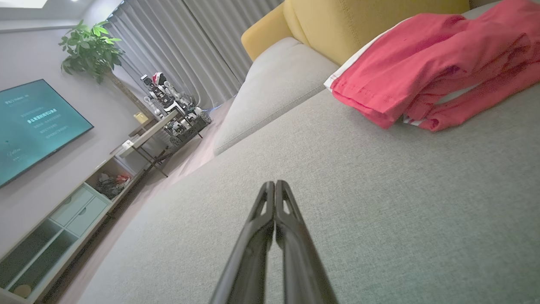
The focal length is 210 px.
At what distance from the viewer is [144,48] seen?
370.5 cm

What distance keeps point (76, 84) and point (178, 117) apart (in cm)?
141.4

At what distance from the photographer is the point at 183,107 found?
10.054ft

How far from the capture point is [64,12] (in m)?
3.038

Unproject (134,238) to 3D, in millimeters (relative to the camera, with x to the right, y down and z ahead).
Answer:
(-304, 193, 476)

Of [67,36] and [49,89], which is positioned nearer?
[49,89]

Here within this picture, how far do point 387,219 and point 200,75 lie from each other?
4.232 m

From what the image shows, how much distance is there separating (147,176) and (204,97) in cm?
188.5

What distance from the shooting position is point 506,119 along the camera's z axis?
0.613 ft

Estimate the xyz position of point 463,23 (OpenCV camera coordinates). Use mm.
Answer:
(219, -145, 231)

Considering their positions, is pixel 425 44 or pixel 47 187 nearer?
pixel 425 44

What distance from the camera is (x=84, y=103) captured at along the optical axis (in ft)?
9.233

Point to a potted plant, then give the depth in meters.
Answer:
(93,43), 3.036 meters

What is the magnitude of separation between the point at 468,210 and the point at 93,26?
4.882 metres

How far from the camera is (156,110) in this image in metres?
2.969

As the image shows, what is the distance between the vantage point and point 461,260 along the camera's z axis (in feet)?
0.476

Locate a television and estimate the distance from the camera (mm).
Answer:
(30, 125), 2070 mm

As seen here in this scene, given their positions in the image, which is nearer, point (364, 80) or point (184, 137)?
point (364, 80)

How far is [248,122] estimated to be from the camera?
775mm
